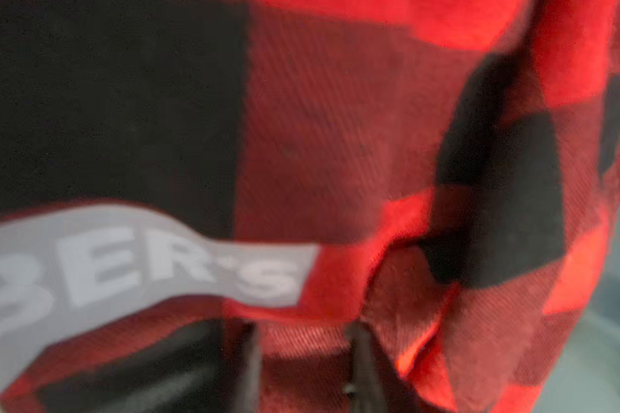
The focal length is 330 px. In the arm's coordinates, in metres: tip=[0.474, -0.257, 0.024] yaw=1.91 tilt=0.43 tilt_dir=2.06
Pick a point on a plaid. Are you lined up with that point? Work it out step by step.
Plaid: at (451, 102)
Going straight down, the gripper lands at: (305, 353)
Error right in the image ≈ 0.040 m
Error up in the image ≈ 0.065 m
Image right, in the arm's axes = (cos(yaw), sin(yaw)) = (cos(1.91), sin(1.91)) = (-0.333, 0.943)
Image up, in the arm's axes = (-sin(yaw), cos(yaw)) = (-0.943, -0.333)
Move = error right × image right + error up × image up = 0.040 × (-0.333, 0.943) + 0.065 × (-0.943, -0.333) = (-0.075, 0.016) m
Target = tip + move = (0.474, -0.257) + (-0.075, 0.016) = (0.399, -0.241) m
Distance to move = √((-0.075)² + 0.016²) = 0.077 m
Lined up (within 0.02 m)? 0.077 ≥ 0.02, so no
